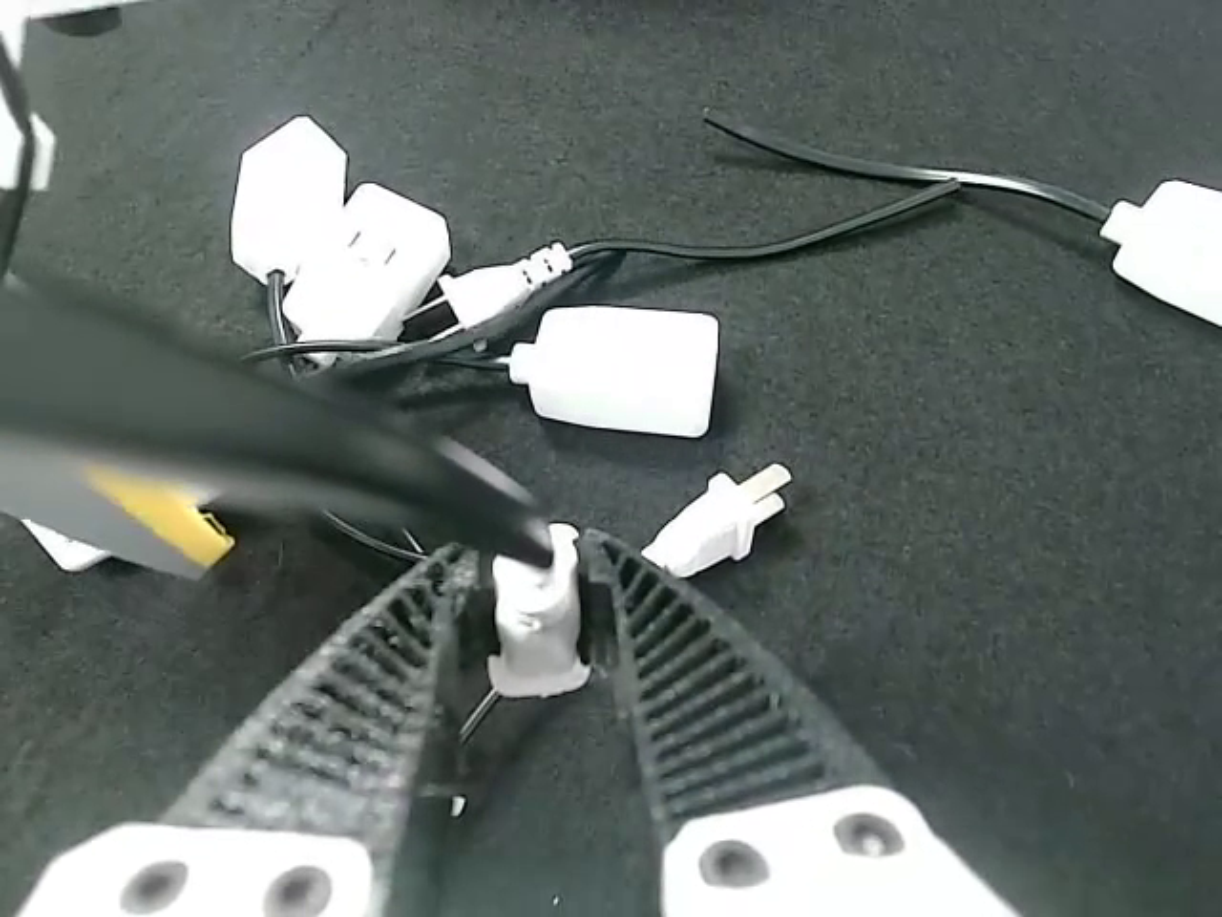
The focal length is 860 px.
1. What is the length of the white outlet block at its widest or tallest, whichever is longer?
About 0.056m.
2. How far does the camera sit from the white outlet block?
About 0.223m.
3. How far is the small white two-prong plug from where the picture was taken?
About 0.120m.
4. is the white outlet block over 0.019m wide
Yes.
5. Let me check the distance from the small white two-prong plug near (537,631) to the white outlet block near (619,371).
About 0.113m.
